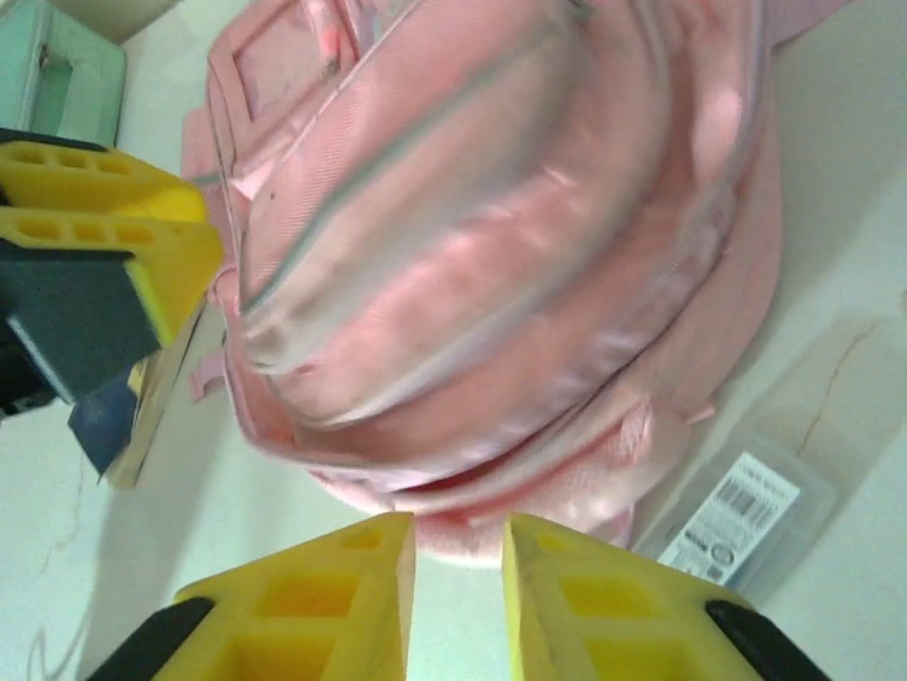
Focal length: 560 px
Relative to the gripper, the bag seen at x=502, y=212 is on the right.
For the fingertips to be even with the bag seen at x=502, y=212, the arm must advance 13.8 cm.
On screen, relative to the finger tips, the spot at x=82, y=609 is lower.
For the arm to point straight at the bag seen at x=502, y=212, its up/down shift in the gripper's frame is 2.2 cm up.
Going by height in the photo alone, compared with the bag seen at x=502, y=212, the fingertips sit lower.
